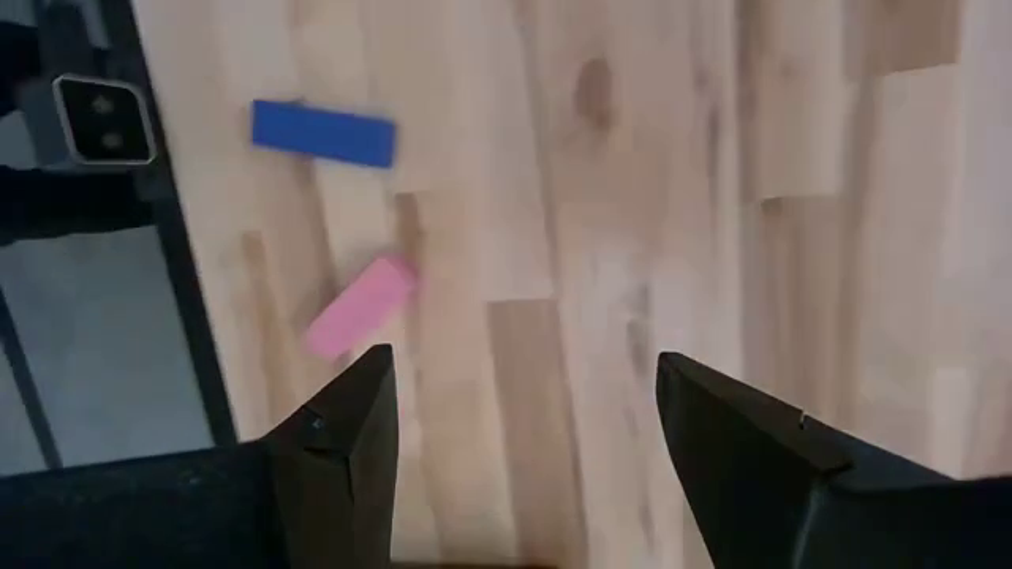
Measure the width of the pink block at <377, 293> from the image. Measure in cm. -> About 2.7 cm.
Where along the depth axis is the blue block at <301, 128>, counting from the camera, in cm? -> About 26.6 cm.
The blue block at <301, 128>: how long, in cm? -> About 7.8 cm.
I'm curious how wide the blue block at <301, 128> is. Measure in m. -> About 0.022 m.
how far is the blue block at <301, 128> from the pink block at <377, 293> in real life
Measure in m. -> About 0.094 m.
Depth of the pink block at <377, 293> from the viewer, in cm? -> About 28.0 cm.
